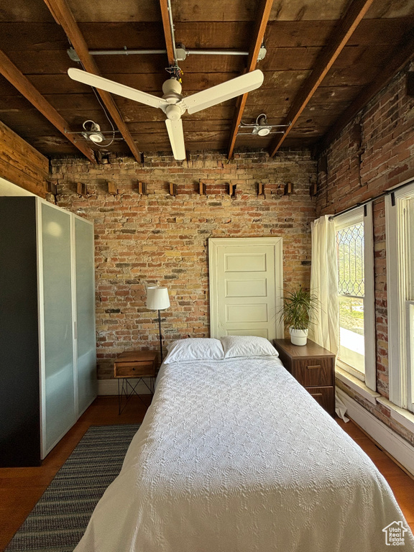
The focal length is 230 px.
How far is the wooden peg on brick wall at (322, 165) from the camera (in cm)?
301.6
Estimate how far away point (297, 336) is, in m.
2.859
